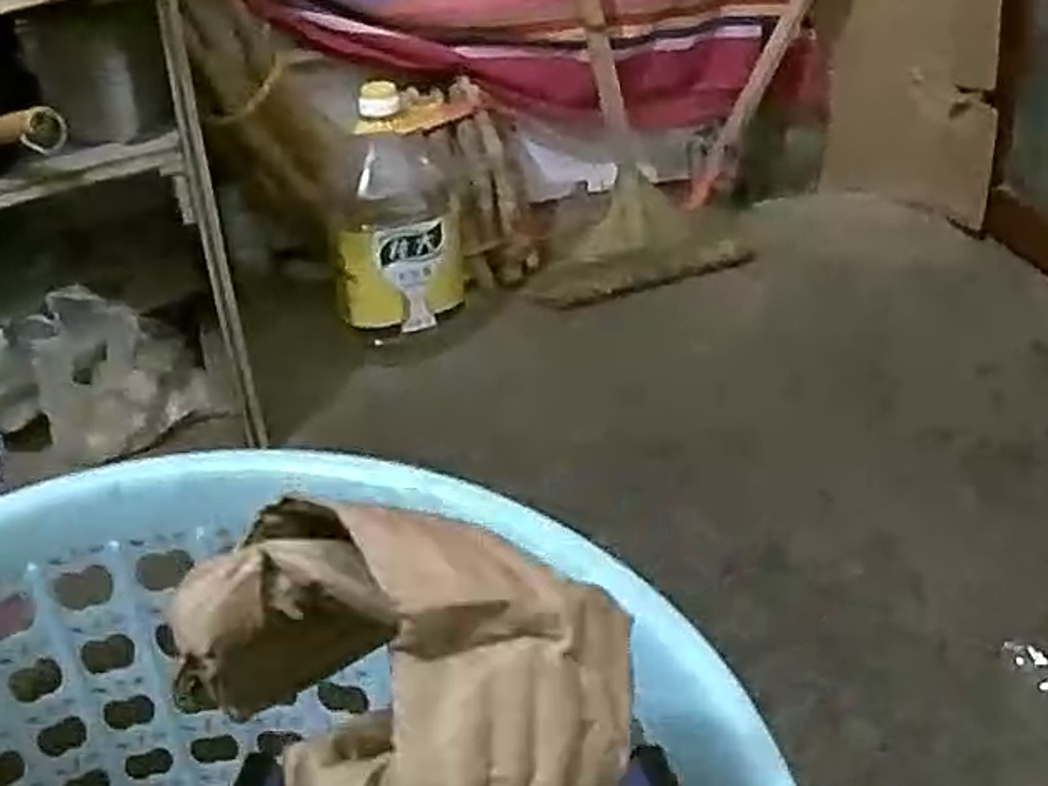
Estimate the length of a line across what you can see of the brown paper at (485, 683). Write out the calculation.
True size ≈ 4.3 cm
Opposite edges: (287, 783), (624, 614)
Apparent size = √((624 − 287)² + (783 − 614)²) = 377 px
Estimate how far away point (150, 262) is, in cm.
119.5
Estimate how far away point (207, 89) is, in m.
1.076
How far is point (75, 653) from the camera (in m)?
0.279
